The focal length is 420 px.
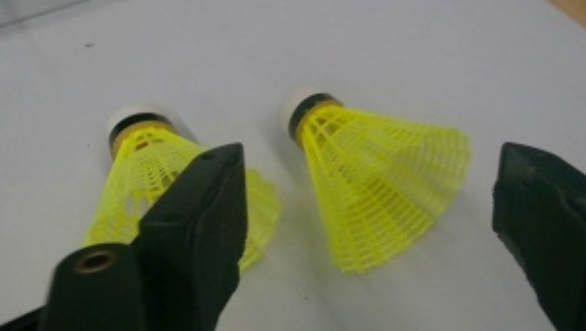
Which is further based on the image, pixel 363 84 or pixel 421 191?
pixel 363 84

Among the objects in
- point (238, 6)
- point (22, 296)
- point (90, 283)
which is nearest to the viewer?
point (90, 283)

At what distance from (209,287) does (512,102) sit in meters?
0.199

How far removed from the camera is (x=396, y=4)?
0.811 feet

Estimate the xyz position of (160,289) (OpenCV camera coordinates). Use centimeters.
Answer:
(-2.1, 2.0, 7.2)

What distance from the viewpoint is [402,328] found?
0.161 m

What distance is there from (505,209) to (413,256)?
8.7 cm

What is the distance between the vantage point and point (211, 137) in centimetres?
20.1

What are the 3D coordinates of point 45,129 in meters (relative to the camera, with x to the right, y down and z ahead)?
(-0.111, -0.017, 0.202)

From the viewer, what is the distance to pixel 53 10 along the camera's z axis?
0.237m

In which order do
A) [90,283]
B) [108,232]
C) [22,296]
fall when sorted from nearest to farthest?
1. [90,283]
2. [108,232]
3. [22,296]

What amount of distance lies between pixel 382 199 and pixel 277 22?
4.80 inches

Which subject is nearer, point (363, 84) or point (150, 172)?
point (150, 172)

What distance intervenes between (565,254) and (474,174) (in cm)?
12.8

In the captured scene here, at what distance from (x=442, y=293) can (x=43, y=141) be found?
184mm

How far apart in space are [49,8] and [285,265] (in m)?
0.189

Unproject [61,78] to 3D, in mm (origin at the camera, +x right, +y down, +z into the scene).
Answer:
(-112, -43, 216)

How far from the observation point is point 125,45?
227mm

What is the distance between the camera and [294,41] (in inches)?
9.08

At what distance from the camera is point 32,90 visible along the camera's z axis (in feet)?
0.695

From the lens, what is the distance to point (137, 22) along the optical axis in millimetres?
235

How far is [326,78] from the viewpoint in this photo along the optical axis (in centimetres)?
21.9

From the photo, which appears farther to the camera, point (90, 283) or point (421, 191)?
point (421, 191)
